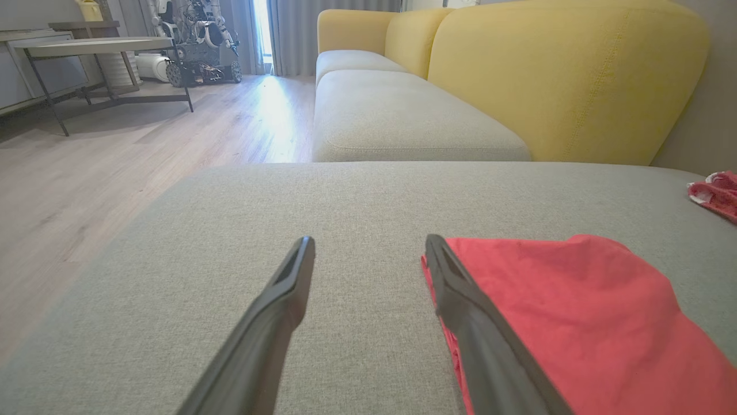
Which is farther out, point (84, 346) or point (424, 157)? point (424, 157)
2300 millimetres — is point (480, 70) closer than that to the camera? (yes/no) yes
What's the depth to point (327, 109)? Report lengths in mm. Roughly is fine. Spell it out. eight hundred eighty-one millimetres
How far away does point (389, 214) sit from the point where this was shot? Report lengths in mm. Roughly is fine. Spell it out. three hundred forty-two millimetres
